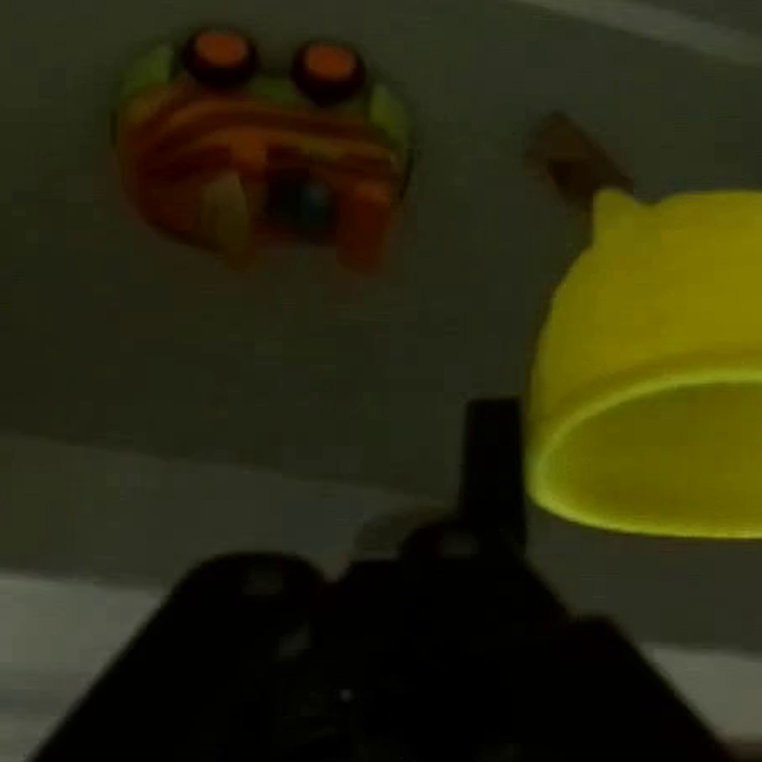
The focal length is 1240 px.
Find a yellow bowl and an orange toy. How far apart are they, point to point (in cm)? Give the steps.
Yellow bowl: pixel (668, 421), depth: about 18.2 cm
Orange toy: pixel (262, 156), depth: about 48.4 cm
Difference across the image: about 14.0 cm
Depth difference = 48.4 - 18.2 = 30.2 cm
Total distance = sqrt(difference across the image^2 + depth difference^2) = sqrt(14.0^2 + 30.2^2) = 33.3 cm
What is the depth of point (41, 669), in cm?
25.1
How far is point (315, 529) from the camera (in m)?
0.780
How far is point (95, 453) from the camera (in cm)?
75.1
